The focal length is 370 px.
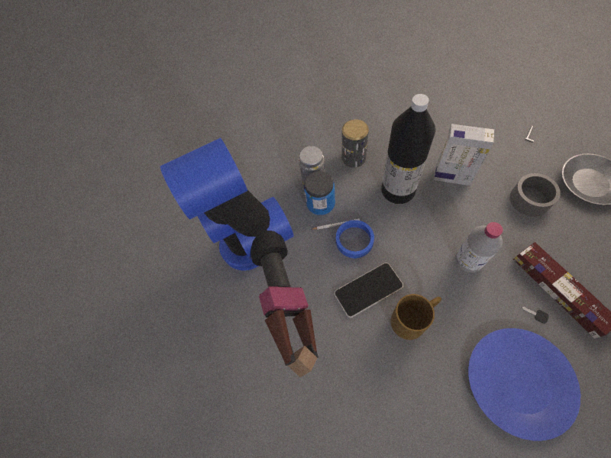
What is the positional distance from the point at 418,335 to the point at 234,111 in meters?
0.830

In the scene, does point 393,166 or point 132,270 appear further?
point 132,270

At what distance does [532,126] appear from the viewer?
101.8 cm

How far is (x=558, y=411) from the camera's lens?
28.07 inches

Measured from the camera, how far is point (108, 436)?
0.773 meters

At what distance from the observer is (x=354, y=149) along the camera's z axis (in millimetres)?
941

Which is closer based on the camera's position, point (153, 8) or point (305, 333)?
point (305, 333)

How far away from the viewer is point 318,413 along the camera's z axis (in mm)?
757

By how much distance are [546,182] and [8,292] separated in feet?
4.470

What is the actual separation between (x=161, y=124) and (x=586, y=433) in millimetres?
1286

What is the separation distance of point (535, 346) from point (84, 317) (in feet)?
3.319

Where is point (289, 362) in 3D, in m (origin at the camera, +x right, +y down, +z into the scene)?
(-0.027, 0.217, 0.608)

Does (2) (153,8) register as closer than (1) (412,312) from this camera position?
No

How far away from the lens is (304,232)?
94.2 cm

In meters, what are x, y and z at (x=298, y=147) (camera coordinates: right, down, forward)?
(-0.021, -0.232, 1.064)

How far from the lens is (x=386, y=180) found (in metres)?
0.902

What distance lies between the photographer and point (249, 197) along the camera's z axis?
65.0cm
